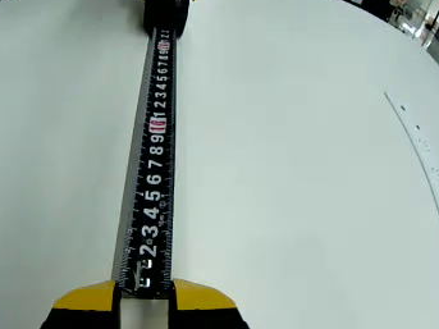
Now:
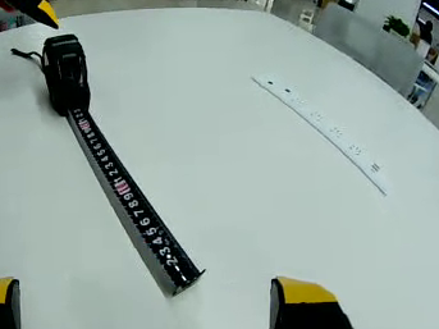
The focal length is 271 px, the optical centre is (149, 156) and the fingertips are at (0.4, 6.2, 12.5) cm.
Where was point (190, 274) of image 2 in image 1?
[157, 283]
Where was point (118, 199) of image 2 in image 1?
[143, 135]
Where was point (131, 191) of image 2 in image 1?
[164, 134]
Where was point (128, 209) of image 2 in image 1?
[145, 153]
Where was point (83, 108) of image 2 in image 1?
[173, 31]
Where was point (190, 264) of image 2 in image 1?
[166, 269]
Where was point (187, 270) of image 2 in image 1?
[157, 275]
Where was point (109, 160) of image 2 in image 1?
[164, 90]
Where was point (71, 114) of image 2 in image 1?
[155, 32]
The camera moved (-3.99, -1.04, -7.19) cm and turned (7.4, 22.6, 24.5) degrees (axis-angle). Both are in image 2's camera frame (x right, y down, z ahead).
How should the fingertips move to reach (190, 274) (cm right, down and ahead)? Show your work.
In image 1: (157, 283)
Lens distortion: noticeable, but triangulation still works here
With the camera's turn undone = (157, 283) rotated by (-7.4, -22.6, -24.5) degrees = (113, 339)
Parallax in x = 113 - 190 = -77 px
Pixels from centre = 113 - 149 = -36 px
Depth = (focal length * move right - pixels from centre * move ahead) / parallax = (271 * (-3.99) - (-36) * (-7.19)) / (-77) = (-1081.29 - 258.84) / (-77) = -1340.13 / (-77) = 17.4 cm
Right of the camera ~ 2.9 cm
Down from the camera ~ 8.2 cm
From the fingertips = (right, down, depth) - fingertips = (2.9, 8.2, 17.4) - (0.4, 6.2, 12.5) = (2.5, 2.0, 4.9) cm
Would closing now pinch that exact spot? no
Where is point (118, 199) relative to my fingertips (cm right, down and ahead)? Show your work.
In image 1: (143, 135)
Lens distortion: small
With the camera's turn undone = (143, 135) rotated by (-7.4, -22.6, -24.5) degrees = (31, 198)
Parallax in x = 31 - 118 = -87 px
Pixels from centre = 31 - 149 = -118 px
Depth = (focal length * move right - pixels from centre * move ahead) / parallax = (271 * (-3.99) - (-118) * (-7.19)) / (-87) = (-1081.29 - 848.42) / (-87) = -1929.71 / (-87) = 22.2 cm
Right of the camera = (x - centre x) * depth / focal length = (118 - 149) * 22.2 / 271 = -2.5 cm
Down from the camera = (y - centre y) * depth / focal length = (199 - 156) * 22.2 / 271 = 3.5 cm
From the fingertips = (right, down, depth) - fingertips = (-2.5, 3.5, 22.2) - (0.4, 6.2, 12.5) = (-2.9, -2.7, 9.7) cm
Would closing now pinch that exact spot? no
